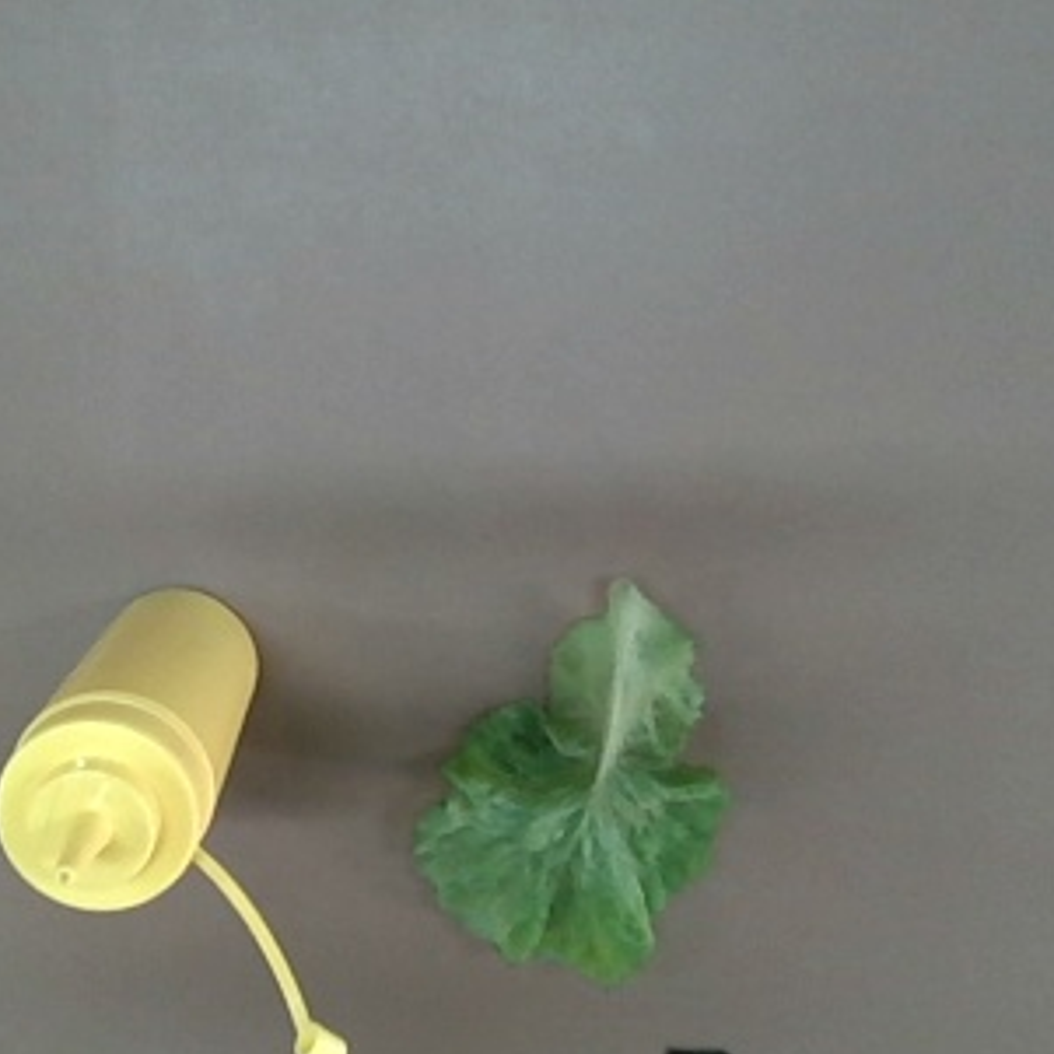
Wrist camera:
Q: If the bottle at x=113, y=779 tows the lettuce at x=572, y=828 behind it, which way is the pair heading in the image, left or right?
A: Left.
Q: Does a push to the left in the image carry the lettuce at x=572, y=828 toward or away from the bottle at x=113, y=779?
A: Toward.
